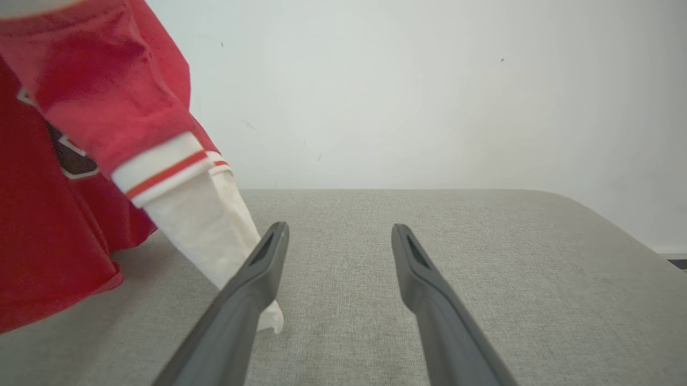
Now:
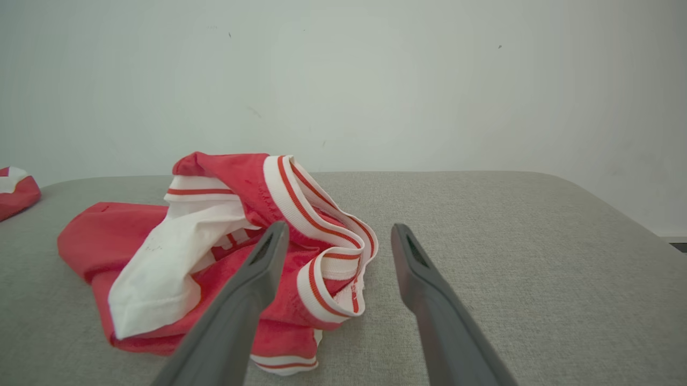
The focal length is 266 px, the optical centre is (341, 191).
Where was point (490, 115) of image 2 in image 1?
[491, 129]
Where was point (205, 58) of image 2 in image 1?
[196, 69]
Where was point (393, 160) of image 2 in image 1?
[391, 175]
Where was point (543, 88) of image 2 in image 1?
[546, 102]
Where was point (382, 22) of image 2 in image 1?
[379, 34]
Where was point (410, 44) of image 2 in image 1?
[409, 57]
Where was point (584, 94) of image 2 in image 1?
[587, 107]
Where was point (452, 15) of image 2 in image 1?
[452, 27]
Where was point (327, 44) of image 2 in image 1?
[323, 56]
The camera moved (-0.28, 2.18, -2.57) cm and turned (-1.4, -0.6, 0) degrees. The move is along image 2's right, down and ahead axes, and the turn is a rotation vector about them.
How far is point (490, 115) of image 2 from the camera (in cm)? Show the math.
Same point in image 1: (491, 129)
Lens distortion: small
Without the rotation = (491, 129) rotated by (1.4, 0.6, 0) degrees = (496, 122)
Disparity in y = 122 - 115 = 7 px, too small to triangulate
Depth ≈ 59.0 cm
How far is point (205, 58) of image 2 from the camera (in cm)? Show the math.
Same point in image 1: (196, 69)
Lens distortion: small
Without the rotation = (196, 69) rotated by (1.4, 0.6, 0) degrees = (198, 62)
Disparity in x = 198 - 205 = -7 px, too small to triangulate
Depth ≈ 58.1 cm
